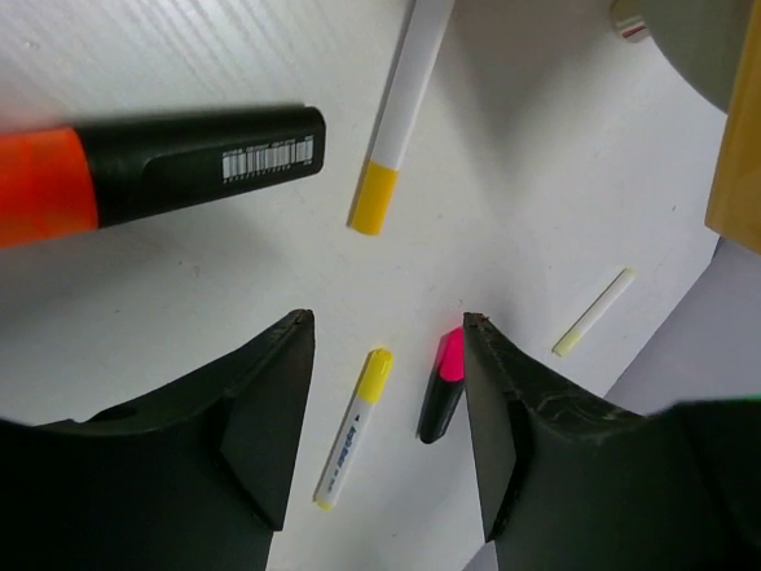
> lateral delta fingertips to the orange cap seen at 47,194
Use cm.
left 7.9cm
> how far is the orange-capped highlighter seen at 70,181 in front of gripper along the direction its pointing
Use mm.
around 9mm
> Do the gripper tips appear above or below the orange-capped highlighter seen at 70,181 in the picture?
below
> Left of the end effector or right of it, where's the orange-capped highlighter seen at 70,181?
left
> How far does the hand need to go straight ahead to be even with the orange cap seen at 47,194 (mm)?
around 5mm
